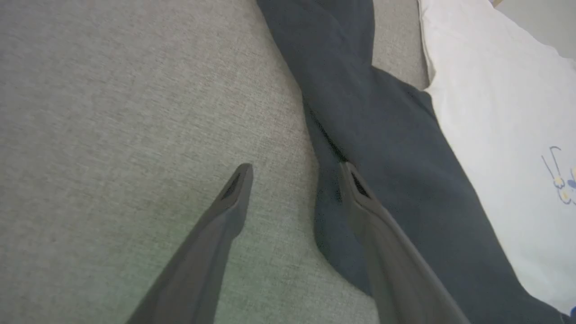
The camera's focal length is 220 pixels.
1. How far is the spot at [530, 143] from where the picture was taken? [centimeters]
20.9 cm
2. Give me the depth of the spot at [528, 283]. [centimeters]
15.0 cm
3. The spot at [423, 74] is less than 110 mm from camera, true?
No
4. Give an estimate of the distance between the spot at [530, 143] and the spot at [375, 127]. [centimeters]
19.6 cm
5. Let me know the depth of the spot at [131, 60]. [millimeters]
140 mm
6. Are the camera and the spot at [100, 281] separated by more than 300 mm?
No
